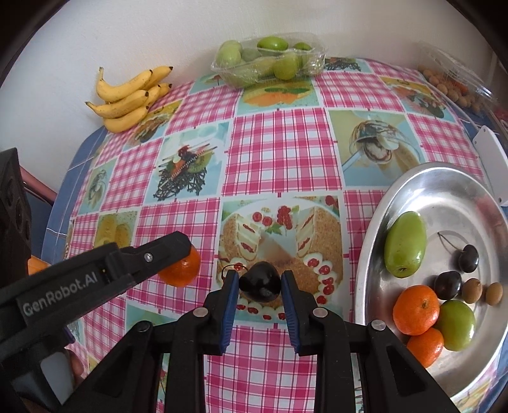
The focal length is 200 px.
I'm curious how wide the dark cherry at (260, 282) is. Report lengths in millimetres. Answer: 28
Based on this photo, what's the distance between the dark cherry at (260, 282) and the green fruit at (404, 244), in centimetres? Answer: 11.0
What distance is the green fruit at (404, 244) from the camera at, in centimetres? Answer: 11.4
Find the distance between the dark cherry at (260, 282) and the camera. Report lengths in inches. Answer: 4.7
